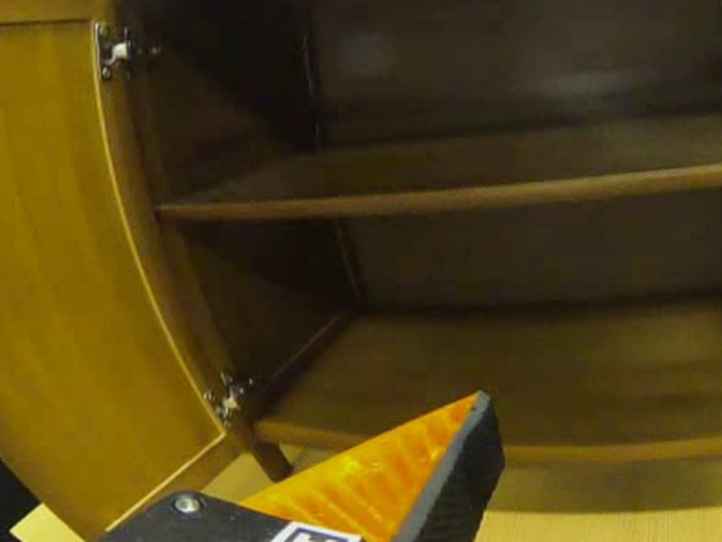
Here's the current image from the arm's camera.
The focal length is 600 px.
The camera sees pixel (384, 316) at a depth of 81.5 cm.
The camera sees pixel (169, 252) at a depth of 54.5 cm.
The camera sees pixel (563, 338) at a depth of 64.5 cm.
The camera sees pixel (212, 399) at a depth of 59.4 cm.
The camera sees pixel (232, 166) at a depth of 59.9 cm.
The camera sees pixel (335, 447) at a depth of 59.4 cm.
